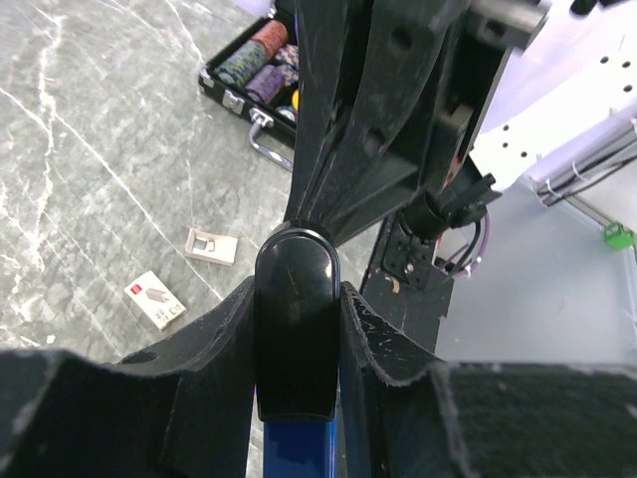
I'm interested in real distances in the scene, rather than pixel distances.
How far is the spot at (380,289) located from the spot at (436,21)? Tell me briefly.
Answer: roughly 0.420 metres
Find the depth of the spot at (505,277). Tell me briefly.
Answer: About 0.604 metres.
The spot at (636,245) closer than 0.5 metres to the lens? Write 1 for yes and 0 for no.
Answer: 0
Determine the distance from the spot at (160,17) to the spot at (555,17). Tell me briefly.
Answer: Straight line: 0.582 metres.
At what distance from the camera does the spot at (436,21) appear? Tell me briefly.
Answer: Looks like 0.100 metres.
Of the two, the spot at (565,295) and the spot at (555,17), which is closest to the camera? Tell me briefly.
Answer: The spot at (555,17) sits closer.
